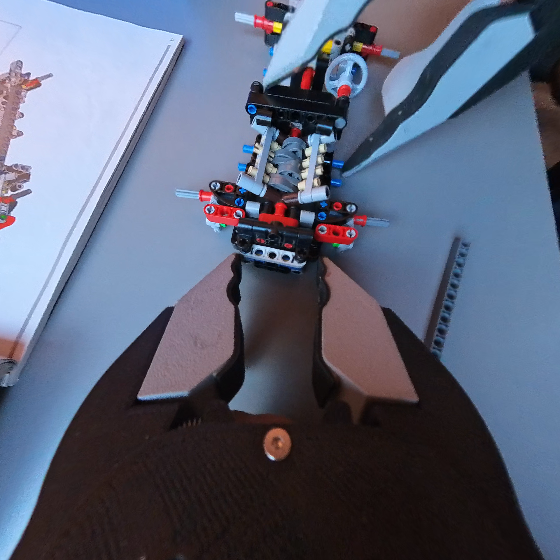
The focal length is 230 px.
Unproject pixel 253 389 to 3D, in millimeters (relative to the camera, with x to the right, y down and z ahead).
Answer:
(-15, 63, 135)

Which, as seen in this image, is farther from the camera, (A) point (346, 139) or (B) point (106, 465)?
(A) point (346, 139)

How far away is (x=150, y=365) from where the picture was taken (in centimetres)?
7.0

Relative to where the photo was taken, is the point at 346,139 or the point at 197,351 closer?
the point at 197,351

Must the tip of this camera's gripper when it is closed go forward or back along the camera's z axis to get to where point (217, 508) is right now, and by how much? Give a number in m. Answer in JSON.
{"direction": "back", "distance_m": 0.111}

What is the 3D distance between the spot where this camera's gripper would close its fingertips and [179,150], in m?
0.11

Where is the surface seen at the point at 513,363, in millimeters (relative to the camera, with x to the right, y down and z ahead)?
(149, 54, 150)

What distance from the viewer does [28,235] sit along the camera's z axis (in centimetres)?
14.3

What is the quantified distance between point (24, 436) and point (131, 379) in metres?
0.12

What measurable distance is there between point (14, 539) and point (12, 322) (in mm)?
103

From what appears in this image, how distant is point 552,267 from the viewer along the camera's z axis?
0.555 feet

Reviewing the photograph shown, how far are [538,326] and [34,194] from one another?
340mm

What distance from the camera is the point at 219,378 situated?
2.67 inches

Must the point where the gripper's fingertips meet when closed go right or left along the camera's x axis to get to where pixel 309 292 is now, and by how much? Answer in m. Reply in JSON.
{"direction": "right", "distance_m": 0.019}

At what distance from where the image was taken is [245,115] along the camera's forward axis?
0.18 m

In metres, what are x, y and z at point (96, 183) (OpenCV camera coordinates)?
(-0.121, -0.064, 0.154)

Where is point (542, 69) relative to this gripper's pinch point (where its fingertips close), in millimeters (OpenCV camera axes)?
(310, -233, 125)

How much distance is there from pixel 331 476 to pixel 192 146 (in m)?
0.20

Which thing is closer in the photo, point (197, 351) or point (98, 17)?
point (197, 351)

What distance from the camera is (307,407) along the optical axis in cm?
13.5

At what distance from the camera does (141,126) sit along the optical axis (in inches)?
6.74

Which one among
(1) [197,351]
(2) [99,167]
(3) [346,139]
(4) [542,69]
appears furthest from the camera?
(4) [542,69]

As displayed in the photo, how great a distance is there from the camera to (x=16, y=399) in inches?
4.91

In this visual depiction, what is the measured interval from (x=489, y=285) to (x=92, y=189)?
0.901 feet

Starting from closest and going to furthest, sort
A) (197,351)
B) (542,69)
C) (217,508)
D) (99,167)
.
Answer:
(217,508), (197,351), (99,167), (542,69)

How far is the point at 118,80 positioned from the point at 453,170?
26.6 centimetres

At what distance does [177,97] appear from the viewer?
183 mm
